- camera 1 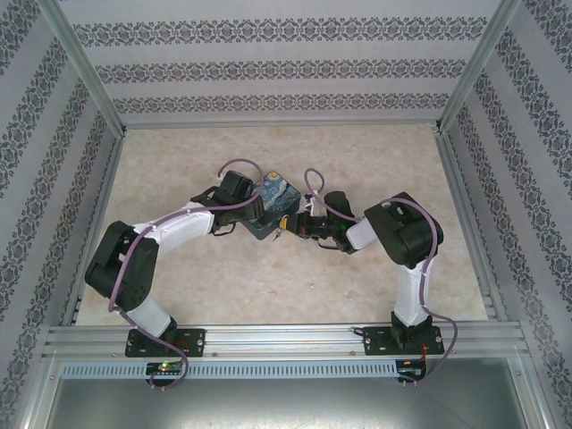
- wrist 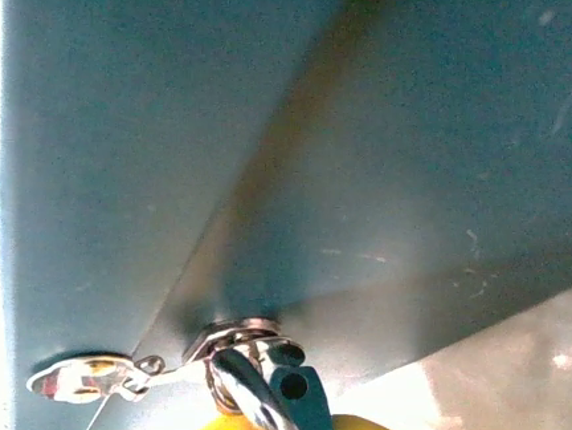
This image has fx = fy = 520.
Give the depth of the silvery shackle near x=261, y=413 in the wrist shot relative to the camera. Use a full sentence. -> Looking through the camera, the silvery shackle near x=261, y=413 in the wrist shot is about 67 mm away.
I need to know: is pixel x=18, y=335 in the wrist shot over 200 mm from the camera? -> no
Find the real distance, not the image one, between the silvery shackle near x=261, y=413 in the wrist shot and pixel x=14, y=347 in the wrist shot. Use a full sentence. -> Between the silvery shackle near x=261, y=413 in the wrist shot and pixel x=14, y=347 in the wrist shot, the distance is 40 mm.
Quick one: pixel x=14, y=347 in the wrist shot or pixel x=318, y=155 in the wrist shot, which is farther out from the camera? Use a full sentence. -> Comparing pixel x=318, y=155 in the wrist shot with pixel x=14, y=347 in the wrist shot, the object at greater depth is pixel x=14, y=347 in the wrist shot.
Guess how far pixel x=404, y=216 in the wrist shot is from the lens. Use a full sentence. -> Pixel x=404, y=216 in the wrist shot is at a depth of 61 mm.
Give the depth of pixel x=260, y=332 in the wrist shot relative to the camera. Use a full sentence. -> Pixel x=260, y=332 in the wrist shot is at a depth of 83 mm.
